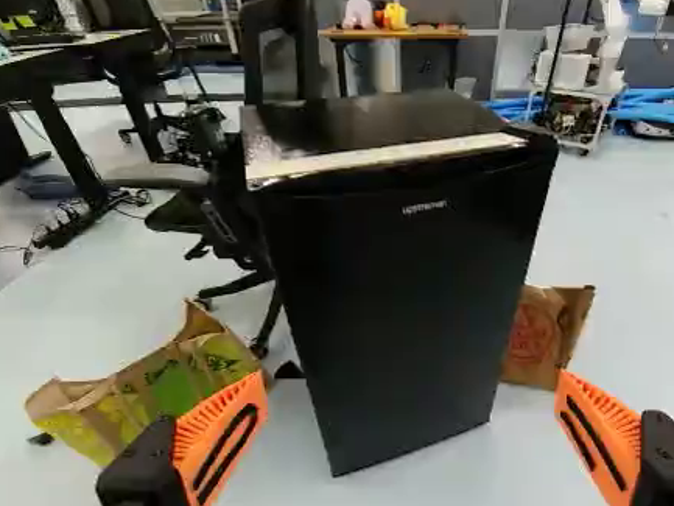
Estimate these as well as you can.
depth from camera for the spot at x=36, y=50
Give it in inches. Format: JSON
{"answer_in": 69.8}
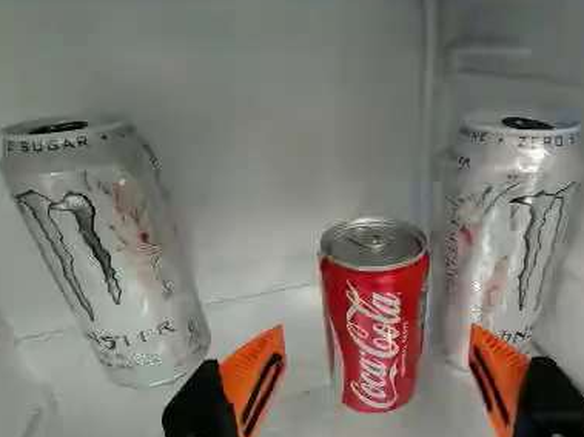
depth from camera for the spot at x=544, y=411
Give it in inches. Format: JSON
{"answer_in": 3.7}
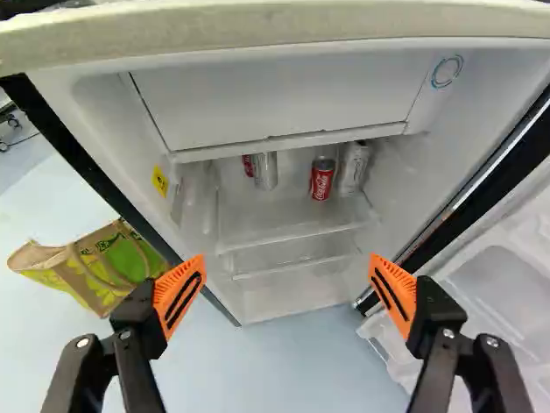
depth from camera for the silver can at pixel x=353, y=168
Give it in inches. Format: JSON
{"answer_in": 18.5}
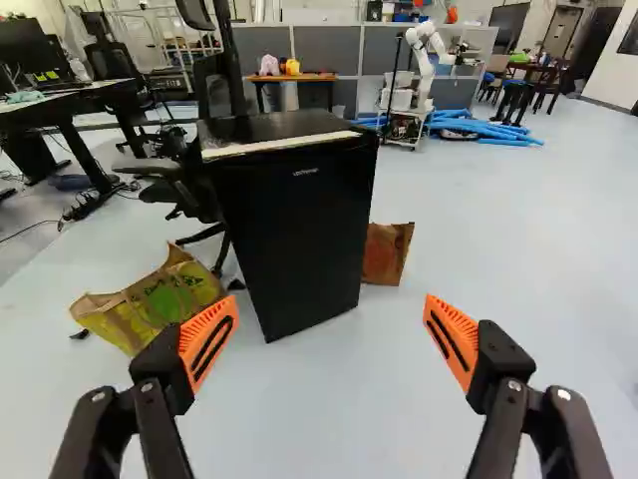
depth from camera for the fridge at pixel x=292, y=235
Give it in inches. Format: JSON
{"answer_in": 28.6}
